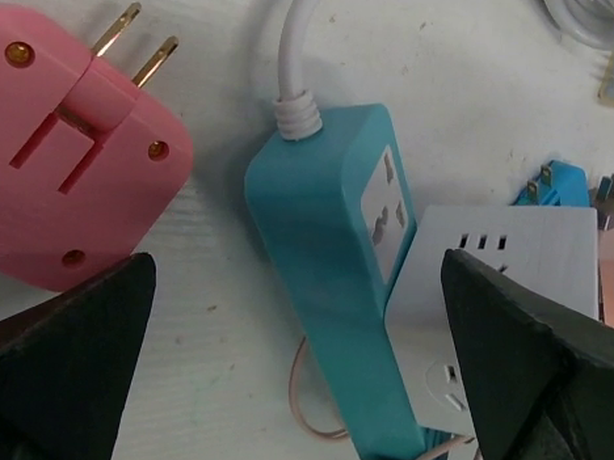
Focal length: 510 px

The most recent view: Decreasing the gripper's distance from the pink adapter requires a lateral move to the left.
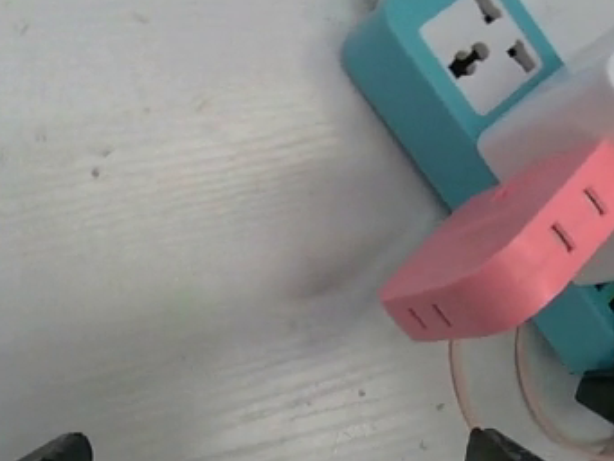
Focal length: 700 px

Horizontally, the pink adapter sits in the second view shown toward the right.
